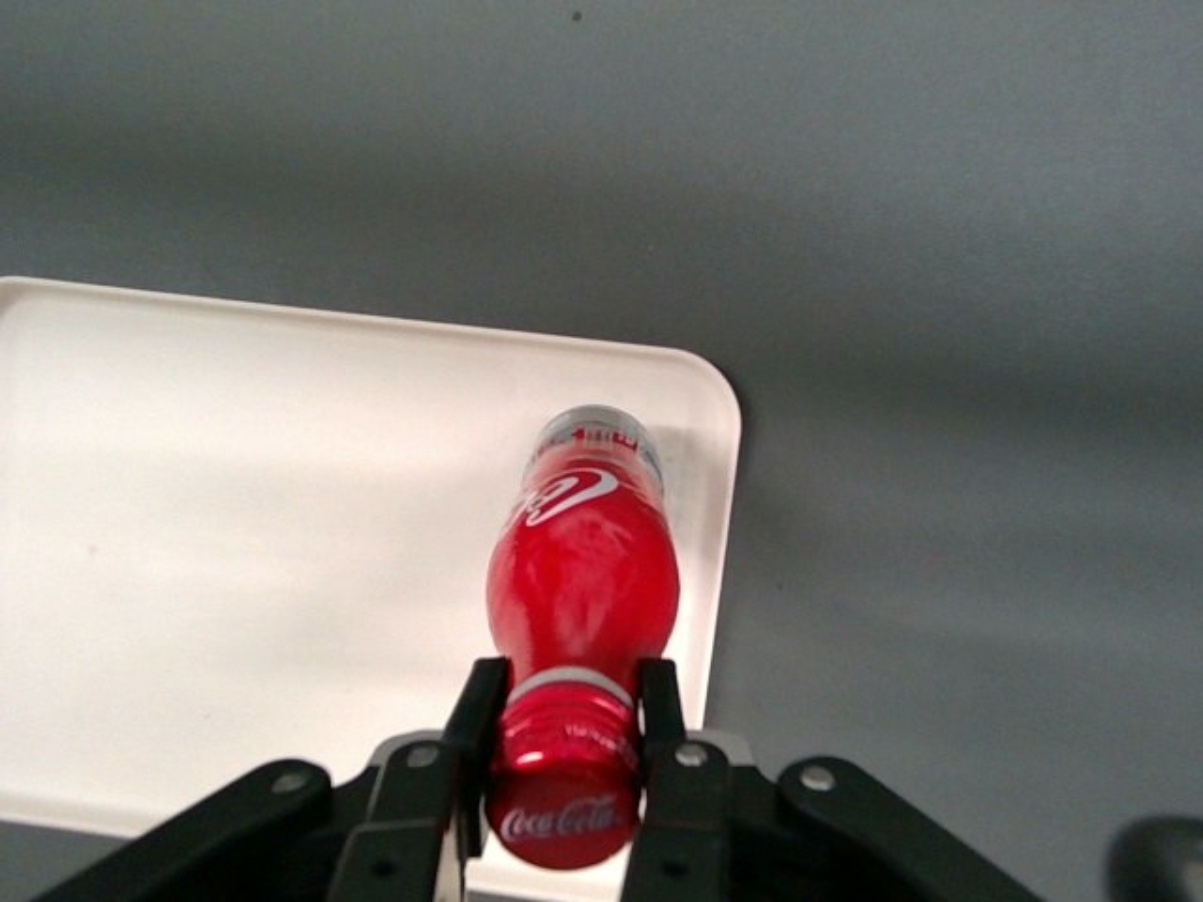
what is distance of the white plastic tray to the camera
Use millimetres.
346 millimeters

